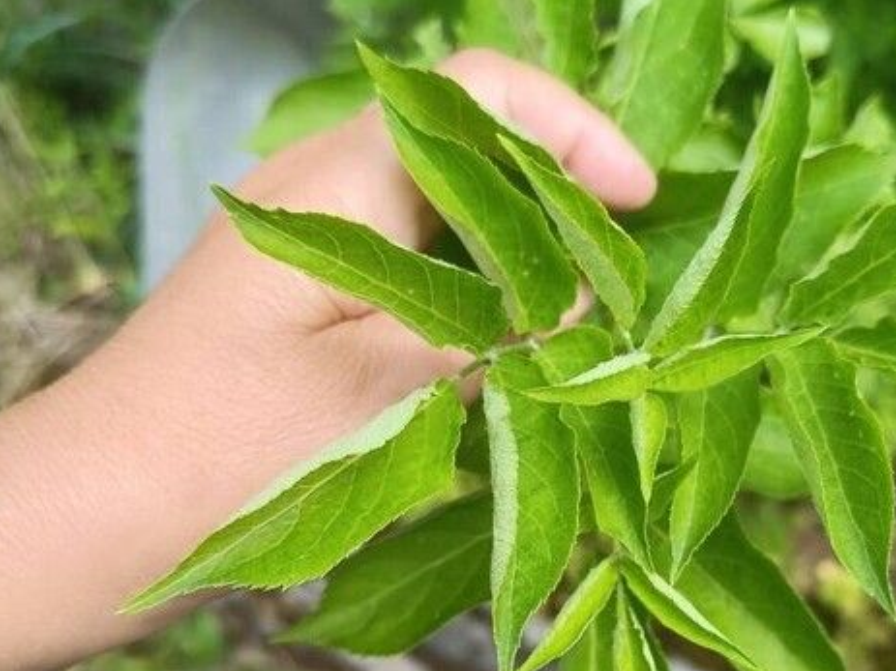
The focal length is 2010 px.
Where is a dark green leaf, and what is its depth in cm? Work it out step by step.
Position in the image: (328, 503)
Opposite edges: (134, 612), (463, 414)
Size in pixels = sqrt((463 - 134)**2 + (612 - 414)**2) = 384 px
True size ~ 8.5 cm
Distance = focal length * true size / size in pixels = 2010 * 8.5 / 384 = 44.5 cm
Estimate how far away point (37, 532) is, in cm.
61.0
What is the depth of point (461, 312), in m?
0.469
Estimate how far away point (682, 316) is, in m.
0.454
